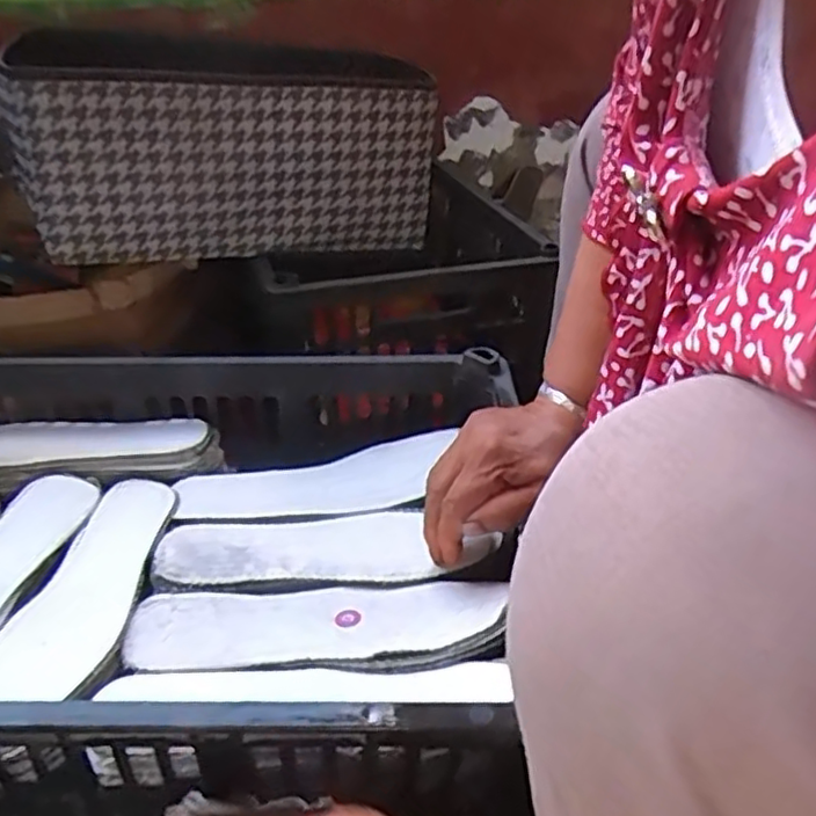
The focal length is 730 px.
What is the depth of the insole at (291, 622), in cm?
43.4
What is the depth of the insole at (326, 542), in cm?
49.8
